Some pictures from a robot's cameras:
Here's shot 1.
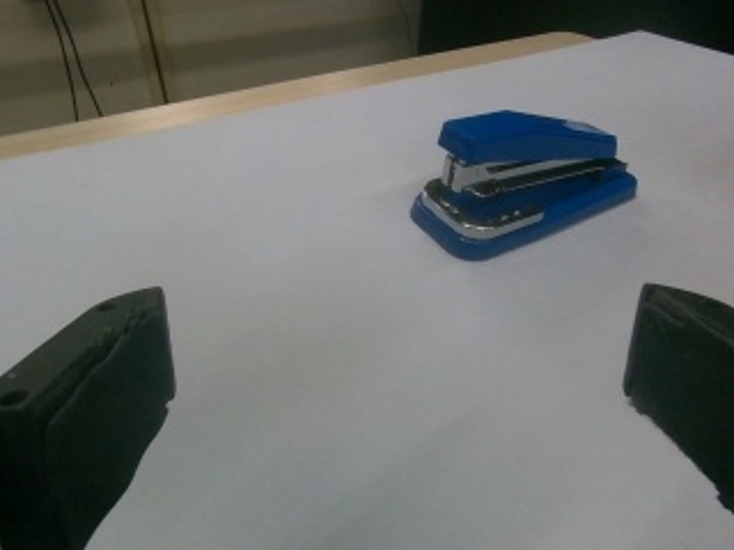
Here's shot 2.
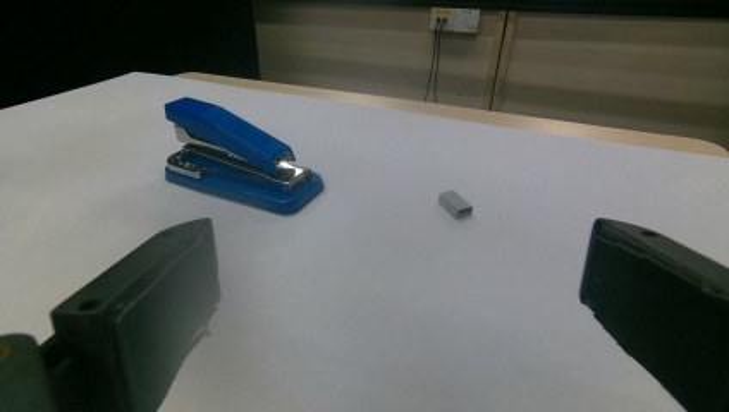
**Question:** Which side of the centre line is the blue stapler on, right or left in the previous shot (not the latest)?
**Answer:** right

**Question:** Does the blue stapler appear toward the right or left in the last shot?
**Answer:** left

